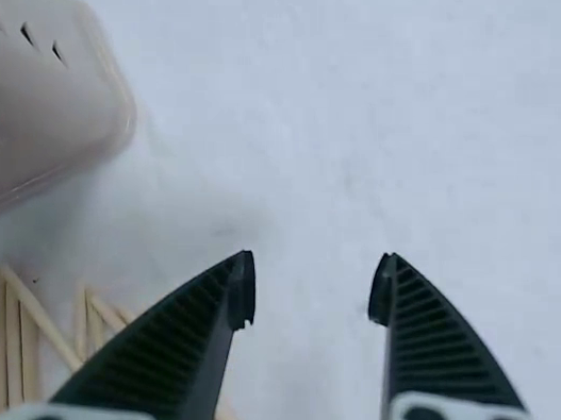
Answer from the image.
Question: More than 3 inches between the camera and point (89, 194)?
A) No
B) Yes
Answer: B

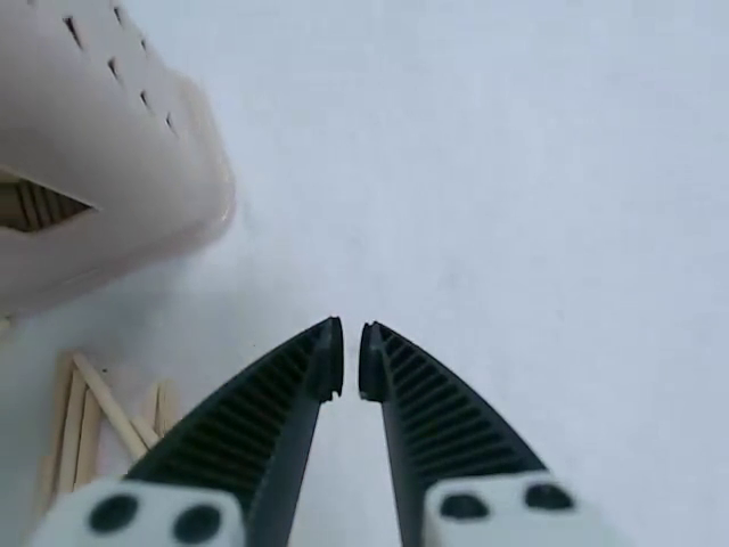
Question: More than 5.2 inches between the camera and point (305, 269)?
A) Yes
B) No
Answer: A

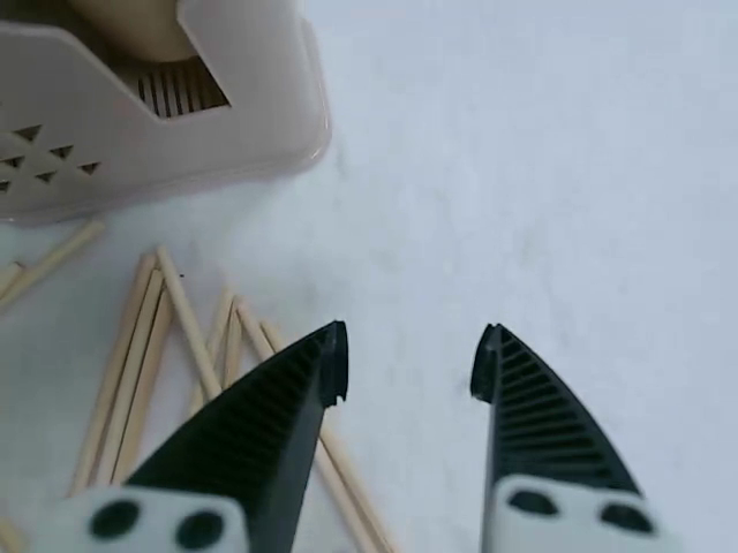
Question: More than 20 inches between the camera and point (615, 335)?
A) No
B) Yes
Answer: A

